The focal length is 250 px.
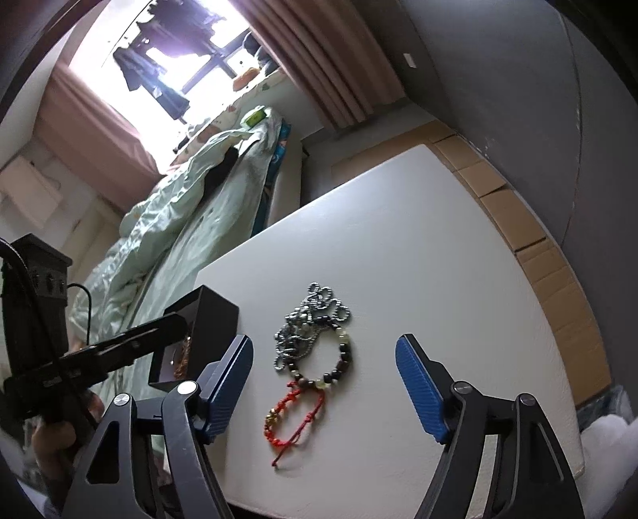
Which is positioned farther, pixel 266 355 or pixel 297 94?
pixel 297 94

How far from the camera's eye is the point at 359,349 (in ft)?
0.584

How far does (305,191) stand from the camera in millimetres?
1314

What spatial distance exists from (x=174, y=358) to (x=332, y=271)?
23.8 centimetres

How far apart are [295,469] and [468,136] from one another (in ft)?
3.801

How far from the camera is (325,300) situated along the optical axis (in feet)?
0.731

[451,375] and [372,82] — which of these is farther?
[372,82]

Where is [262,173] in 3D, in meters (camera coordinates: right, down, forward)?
(-0.222, -0.379, 0.838)

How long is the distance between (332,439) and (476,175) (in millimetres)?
927

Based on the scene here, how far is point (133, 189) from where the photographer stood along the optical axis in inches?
63.19

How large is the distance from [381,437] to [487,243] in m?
0.158

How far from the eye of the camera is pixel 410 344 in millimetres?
99

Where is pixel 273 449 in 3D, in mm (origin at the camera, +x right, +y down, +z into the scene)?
(-40, 144, 164)

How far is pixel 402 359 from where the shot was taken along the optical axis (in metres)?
0.101

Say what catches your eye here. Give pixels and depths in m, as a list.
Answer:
- black box (217, 319): 0.257 m

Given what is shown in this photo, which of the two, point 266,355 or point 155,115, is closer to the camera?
point 266,355

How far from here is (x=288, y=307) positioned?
247mm

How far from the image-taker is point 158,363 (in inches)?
9.87
